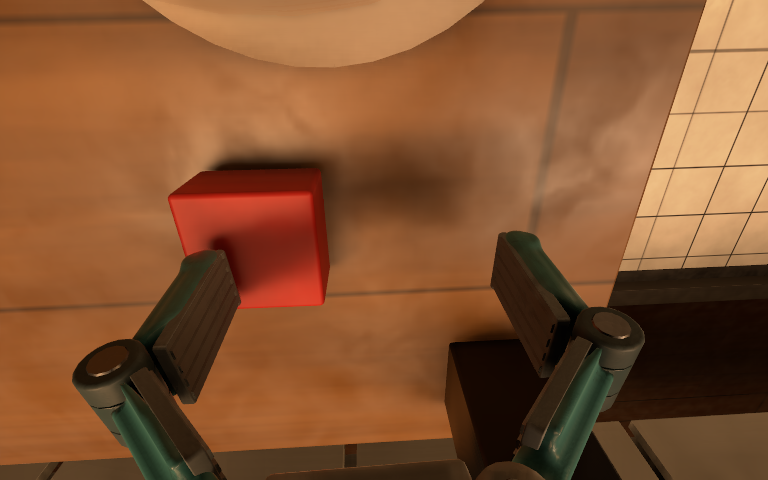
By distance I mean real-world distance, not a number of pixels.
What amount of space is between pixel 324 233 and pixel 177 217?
5.5cm

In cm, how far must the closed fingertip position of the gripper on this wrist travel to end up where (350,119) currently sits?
5.9

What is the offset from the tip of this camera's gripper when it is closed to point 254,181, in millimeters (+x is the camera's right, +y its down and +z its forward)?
(-41, -32, 0)

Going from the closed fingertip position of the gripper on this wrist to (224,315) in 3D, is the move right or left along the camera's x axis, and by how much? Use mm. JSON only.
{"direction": "left", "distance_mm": 48}

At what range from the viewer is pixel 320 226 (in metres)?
0.144

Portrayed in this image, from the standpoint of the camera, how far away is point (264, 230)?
13.2 centimetres

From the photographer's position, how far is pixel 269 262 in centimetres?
13.8

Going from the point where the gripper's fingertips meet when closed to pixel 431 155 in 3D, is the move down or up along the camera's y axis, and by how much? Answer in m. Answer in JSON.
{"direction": "up", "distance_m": 0.045}

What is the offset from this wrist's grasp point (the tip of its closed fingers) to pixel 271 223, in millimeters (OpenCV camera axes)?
(-33, -16, -5)

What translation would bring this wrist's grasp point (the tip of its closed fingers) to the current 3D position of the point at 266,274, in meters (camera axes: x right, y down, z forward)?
(-0.038, 0.003, 0.004)

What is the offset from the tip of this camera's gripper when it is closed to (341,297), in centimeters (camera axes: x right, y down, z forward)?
(-1.4, 1.9, 4.8)

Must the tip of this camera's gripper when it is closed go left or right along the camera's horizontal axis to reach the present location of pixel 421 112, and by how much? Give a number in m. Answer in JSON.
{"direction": "right", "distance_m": 0.022}

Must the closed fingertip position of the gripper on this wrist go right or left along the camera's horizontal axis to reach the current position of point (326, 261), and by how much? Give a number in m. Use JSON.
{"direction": "left", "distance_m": 0.018}

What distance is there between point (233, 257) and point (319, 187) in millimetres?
42

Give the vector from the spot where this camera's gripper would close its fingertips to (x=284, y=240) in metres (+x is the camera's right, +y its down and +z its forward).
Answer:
(-0.030, -0.010, -0.002)

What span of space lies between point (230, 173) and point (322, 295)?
6.1 centimetres

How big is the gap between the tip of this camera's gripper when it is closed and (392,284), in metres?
0.049

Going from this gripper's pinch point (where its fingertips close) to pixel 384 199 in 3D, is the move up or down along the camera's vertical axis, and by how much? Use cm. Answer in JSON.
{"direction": "up", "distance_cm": 2.8}

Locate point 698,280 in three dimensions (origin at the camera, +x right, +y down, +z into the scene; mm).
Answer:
(1042, 134, 1206)

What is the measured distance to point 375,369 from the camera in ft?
0.682
